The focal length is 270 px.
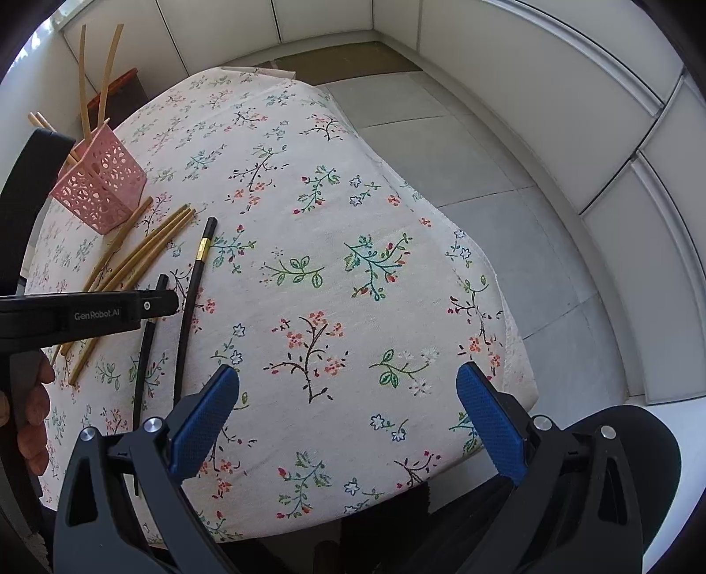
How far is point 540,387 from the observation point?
0.377m

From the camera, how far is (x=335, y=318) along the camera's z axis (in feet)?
0.558

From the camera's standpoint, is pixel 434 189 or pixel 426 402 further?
pixel 434 189

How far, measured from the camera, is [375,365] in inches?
6.24

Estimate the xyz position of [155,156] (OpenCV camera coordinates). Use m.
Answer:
(-0.252, -0.176, 0.255)

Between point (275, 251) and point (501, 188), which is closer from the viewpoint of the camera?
point (275, 251)

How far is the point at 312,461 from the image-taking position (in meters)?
0.141

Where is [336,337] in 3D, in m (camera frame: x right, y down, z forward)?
(-0.007, 0.029, 0.166)

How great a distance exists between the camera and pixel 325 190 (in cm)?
20.5

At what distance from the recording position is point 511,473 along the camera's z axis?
0.185 feet

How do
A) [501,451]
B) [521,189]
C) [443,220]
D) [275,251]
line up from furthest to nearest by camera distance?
[521,189]
[443,220]
[275,251]
[501,451]

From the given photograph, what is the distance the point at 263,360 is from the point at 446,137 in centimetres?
66.7

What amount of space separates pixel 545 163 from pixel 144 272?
0.701m

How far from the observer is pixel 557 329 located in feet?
1.327

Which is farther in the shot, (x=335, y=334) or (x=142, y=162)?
(x=142, y=162)

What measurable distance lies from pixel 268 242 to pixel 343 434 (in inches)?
5.56

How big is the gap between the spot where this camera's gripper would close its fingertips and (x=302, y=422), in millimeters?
56

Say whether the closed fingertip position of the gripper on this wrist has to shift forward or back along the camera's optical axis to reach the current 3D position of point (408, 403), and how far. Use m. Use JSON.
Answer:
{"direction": "forward", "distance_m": 0.020}

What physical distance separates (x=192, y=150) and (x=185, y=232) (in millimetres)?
124

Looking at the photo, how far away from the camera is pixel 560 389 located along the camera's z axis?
36.9cm

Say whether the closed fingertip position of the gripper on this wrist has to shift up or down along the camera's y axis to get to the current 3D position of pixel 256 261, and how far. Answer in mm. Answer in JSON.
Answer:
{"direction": "up", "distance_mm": 58}

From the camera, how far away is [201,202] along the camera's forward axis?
0.214 m

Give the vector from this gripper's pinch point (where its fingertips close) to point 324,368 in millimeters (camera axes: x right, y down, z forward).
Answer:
(-16, 10, 31)

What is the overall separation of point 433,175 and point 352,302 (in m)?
0.476

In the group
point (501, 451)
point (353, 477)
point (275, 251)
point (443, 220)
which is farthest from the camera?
point (443, 220)

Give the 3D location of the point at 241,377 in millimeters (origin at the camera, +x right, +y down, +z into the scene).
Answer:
(-69, 56, 161)

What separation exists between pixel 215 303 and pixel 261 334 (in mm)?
45
